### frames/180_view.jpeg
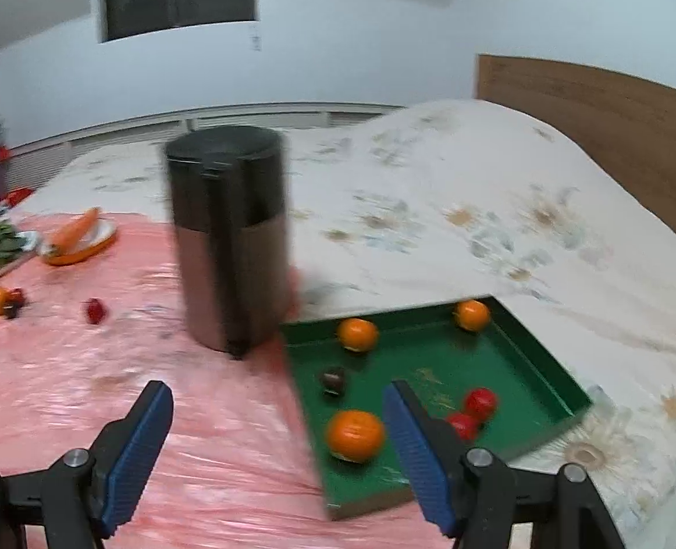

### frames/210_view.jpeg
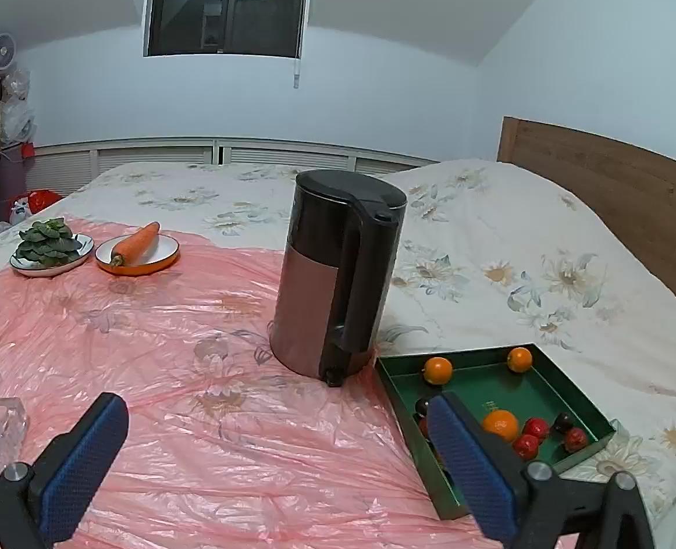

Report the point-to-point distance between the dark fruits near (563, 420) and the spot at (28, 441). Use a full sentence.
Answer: As the crow flies, the dark fruits near (563, 420) to the spot at (28, 441) is 0.624m.
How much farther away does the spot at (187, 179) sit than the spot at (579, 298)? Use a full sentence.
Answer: Compared with the spot at (579, 298), the spot at (187, 179) is farther from the lens by 0.513m.
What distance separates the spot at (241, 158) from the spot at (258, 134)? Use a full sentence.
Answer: The spot at (241, 158) and the spot at (258, 134) are 0.179m apart.
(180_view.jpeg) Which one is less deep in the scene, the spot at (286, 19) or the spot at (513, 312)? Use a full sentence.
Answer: When the spot at (286, 19) and the spot at (513, 312) are compared by distance to the camera, the closer is the spot at (513, 312).
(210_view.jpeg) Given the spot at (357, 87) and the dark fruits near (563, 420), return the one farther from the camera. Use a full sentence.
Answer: Comparing the spot at (357, 87) with the dark fruits near (563, 420), the object at greater depth is the spot at (357, 87).
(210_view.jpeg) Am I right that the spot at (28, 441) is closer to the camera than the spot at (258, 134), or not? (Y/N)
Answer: Y
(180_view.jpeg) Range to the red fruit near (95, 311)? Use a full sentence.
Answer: The distance from the camera to the red fruit near (95, 311) is 0.390m.
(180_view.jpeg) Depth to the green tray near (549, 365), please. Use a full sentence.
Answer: Seen from the camera, the green tray near (549, 365) lies at a depth of 0.364m.
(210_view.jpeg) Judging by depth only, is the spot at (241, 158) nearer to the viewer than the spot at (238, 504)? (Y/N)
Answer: N
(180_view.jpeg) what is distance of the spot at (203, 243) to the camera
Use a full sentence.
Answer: The estimated depth of the spot at (203, 243) from the camera is 0.332m.
